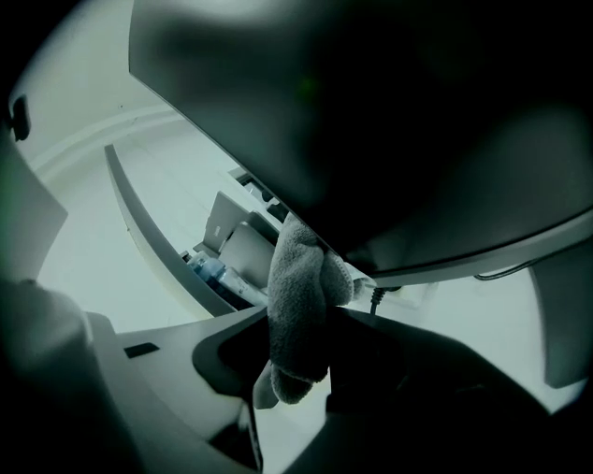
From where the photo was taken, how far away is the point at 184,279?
0.340 ft

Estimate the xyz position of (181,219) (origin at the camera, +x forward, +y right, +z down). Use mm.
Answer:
(1146, -1106, -170)

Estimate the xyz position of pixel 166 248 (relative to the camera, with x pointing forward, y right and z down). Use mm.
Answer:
(102, -118, 10)

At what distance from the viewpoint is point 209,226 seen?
0.73 meters

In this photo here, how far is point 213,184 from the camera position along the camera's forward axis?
1517mm

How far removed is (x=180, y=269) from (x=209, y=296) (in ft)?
0.12

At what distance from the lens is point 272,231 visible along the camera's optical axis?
0.39m

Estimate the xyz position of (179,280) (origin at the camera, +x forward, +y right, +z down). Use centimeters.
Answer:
(10.1, -10.3, 3.8)

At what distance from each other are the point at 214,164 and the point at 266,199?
0.91 m

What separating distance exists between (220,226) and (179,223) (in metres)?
0.82

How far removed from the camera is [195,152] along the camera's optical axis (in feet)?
4.96

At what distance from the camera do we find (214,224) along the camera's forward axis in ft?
2.33

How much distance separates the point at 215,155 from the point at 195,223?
116.4 cm

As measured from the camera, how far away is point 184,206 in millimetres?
1207

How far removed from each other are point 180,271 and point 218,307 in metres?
0.05

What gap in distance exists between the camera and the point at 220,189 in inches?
61.07

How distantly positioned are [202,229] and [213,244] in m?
0.57

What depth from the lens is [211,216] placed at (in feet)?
2.21
